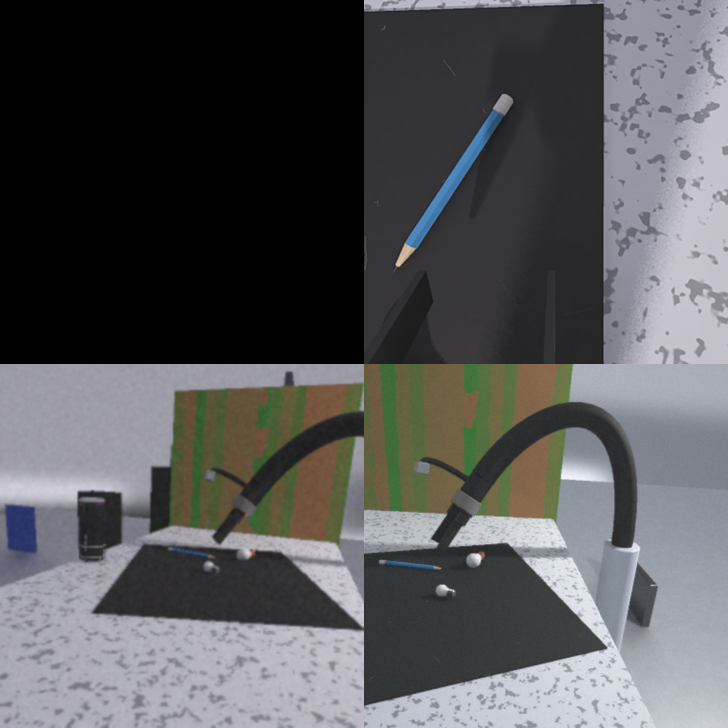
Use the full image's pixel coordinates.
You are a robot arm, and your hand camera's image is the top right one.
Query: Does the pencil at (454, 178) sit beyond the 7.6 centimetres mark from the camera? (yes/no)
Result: Yes
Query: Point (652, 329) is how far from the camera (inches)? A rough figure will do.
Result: 6
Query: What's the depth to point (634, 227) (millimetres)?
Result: 169
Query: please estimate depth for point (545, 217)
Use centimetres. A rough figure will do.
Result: 17
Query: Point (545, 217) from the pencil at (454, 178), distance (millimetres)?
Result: 62
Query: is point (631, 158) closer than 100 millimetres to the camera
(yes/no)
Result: No
